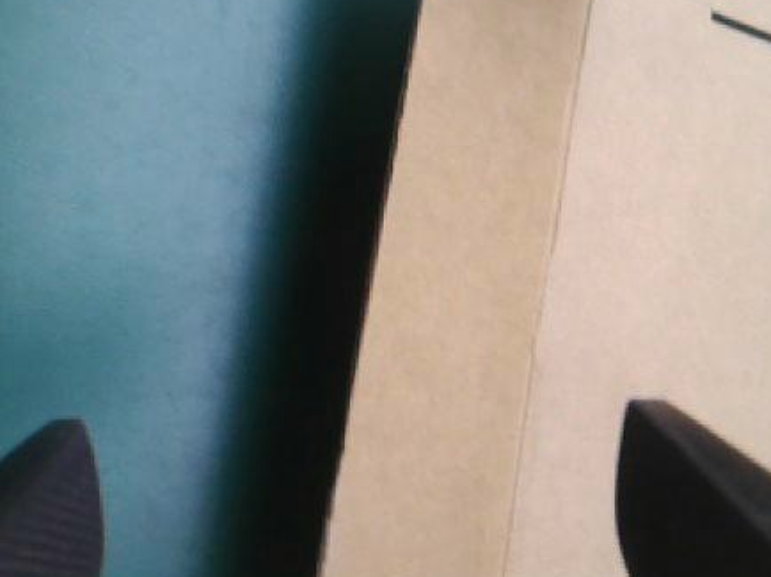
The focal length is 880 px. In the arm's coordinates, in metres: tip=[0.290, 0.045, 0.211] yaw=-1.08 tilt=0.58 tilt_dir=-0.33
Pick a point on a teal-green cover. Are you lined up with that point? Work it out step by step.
Teal-green cover: at (93, 91)
Where the gripper would land: (137, 371)
Gap right in the image ≈ -0.010 m
Gap up in the image ≈ 0.079 m
Image right, in the arm's axes = (cos(yaw), sin(yaw)) = (cos(-1.08), sin(-1.08)) = (0.471, -0.882)
Image up, in the arm's axes = (-sin(yaw), cos(yaw)) = (0.882, 0.471)
Move = gap right * image right + gap up * image up = -0.010 * (0.471, -0.882) + 0.079 * (0.882, 0.471) = (0.065, 0.046) m
Target = tip + move = (0.290, 0.045) + (0.065, 0.046) = (0.355, 0.091) m
Length of the move = sqrt(0.065^2 + 0.046^2) = 0.080 m
Lined up (within 0.02 m)? 0.080 >= 0.02, so no
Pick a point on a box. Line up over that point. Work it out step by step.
Box: at (652, 197)
Where the gripper would land: (137, 371)
Gap right in the image ≈ 0.192 m
Gap up in the image ≈ 0.050 m
Image right, in the arm's axes = (cos(yaw), sin(yaw)) = (cos(-1.08), sin(-1.08)) = (0.471, -0.882)
Image up, in the arm's axes = (-sin(yaw), cos(yaw)) = (0.882, 0.471)
Move = gap right * image right + gap up * image up = 0.192 * (0.471, -0.882) + 0.050 * (0.882, 0.471) = (0.135, -0.146) m
Target = tip + move = (0.290, 0.045) + (0.135, -0.146) = (0.425, -0.101) m
Length of the move = sqrt(0.135^2 + (-0.146)^2) = 0.199 m
Lined up to begin with (within 0.02 m)? 0.199 >= 0.02, so no
